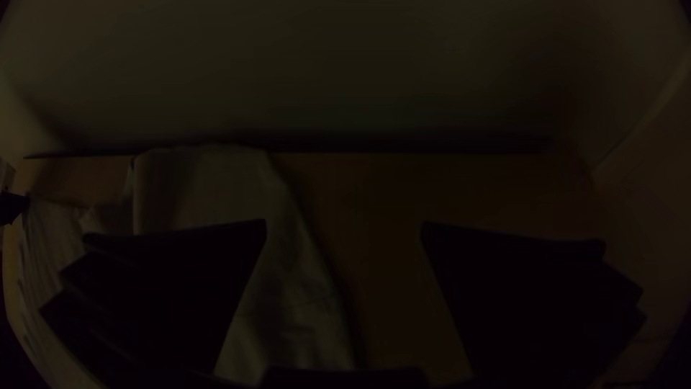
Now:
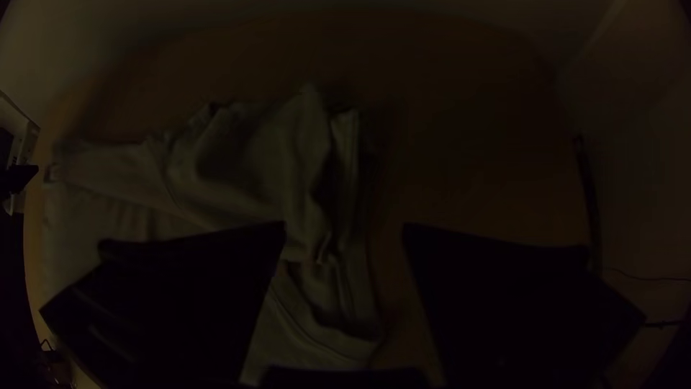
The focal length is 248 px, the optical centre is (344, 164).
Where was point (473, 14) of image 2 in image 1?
[536, 132]
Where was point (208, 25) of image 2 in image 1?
[153, 137]
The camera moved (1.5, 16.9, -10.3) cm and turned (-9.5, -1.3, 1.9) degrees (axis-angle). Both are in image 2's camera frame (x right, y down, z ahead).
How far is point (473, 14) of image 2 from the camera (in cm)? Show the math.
In image 1: (536, 132)
Lens distortion: too large to triangulate
Estimated depth: about 31.5 cm
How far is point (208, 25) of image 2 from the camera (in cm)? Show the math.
In image 1: (153, 137)
Lens distortion: too large to triangulate
Estimated depth: about 31.3 cm
